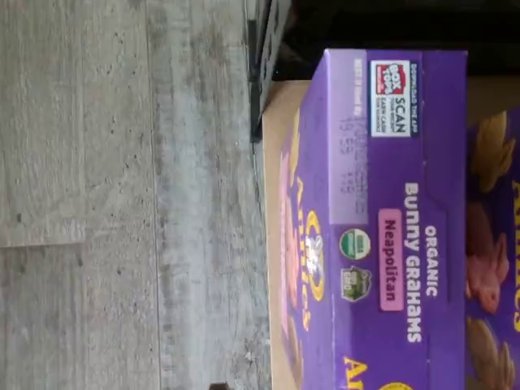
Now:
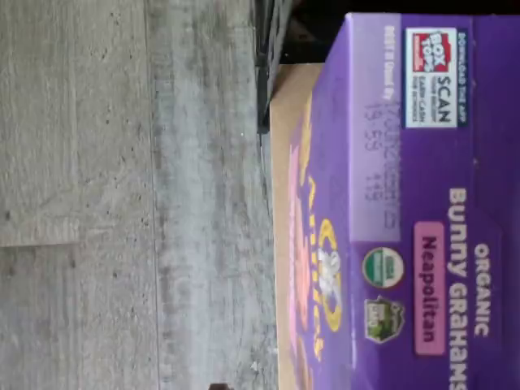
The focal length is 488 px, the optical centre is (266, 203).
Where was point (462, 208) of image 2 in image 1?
[415, 198]
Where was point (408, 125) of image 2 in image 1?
[373, 135]
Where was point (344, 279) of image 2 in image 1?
[325, 255]
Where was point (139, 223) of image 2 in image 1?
[141, 224]
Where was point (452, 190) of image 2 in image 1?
[407, 184]
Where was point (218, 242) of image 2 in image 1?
[215, 242]
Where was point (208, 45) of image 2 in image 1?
[205, 62]
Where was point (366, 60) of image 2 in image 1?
[341, 85]
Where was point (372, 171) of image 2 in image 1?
[346, 169]
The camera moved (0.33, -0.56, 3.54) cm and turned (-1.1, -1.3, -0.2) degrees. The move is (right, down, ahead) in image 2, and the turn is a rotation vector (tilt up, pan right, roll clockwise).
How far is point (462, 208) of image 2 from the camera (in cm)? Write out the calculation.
In image 1: (415, 198)
Lens distortion: small
With the camera's turn undone = (415, 198) rotated by (1.1, 1.3, 0.2) degrees = (427, 189)
Parallax in x = 427 - 462 = -35 px
Pixels from centre = 427 - 266 = 161 px
Depth = (focal length * move right - pixels from centre * move ahead) / parallax = (488 * 0.33 - 161 * 3.54) / (-35) = (161.04 - 569.94) / (-35) = -408.9 / (-35) = 11.7 cm
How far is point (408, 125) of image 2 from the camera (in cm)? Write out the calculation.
In image 1: (373, 135)
Lens distortion: small
With the camera's turn undone = (373, 135) rotated by (1.1, 1.3, 0.2) degrees = (385, 125)
Parallax in x = 385 - 408 = -23 px
Pixels from centre = 385 - 266 = 119 px
Depth = (focal length * move right - pixels from centre * move ahead) / parallax = (488 * 0.33 - 119 * 3.54) / (-23) = (161.04 - 421.26) / (-23) = -260.22 / (-23) = 11.3 cm
